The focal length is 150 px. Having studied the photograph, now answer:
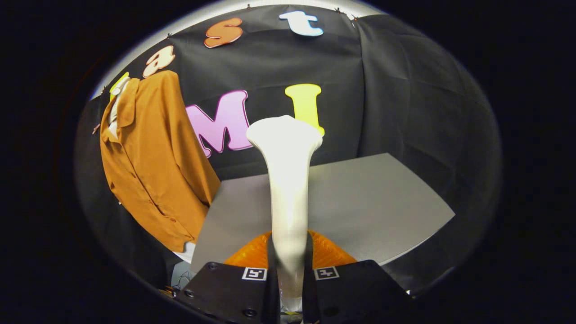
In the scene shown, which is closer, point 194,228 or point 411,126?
point 194,228

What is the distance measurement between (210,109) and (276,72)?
0.340 m

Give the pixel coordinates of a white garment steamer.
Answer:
(288,180)

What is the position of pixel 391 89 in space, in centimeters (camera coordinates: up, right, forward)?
(40.8, 45.3, 45.8)

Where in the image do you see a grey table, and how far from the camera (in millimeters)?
(374, 207), 233 millimeters

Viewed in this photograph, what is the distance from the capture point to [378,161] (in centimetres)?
37.2

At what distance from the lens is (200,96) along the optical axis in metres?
0.484

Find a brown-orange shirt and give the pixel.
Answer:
(153, 162)

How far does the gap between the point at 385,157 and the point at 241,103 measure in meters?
0.592

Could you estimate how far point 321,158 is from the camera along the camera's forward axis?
74.7 cm

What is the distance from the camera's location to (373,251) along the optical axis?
0.514 ft

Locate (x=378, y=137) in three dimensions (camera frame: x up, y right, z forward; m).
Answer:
(0.181, 0.438, 0.642)

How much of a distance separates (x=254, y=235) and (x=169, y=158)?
0.226m

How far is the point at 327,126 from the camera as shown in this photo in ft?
2.151

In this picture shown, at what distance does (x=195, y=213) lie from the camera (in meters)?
0.260

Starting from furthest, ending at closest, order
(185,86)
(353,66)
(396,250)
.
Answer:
(353,66), (185,86), (396,250)

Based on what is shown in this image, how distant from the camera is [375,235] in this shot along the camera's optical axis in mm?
181

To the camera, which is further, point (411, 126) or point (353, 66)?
point (353, 66)

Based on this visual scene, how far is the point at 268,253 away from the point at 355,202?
0.214m

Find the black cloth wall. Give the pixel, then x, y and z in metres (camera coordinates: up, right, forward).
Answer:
[405,103], at (0.318, 0.489, 0.432)

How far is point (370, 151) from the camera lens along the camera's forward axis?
2.320 ft
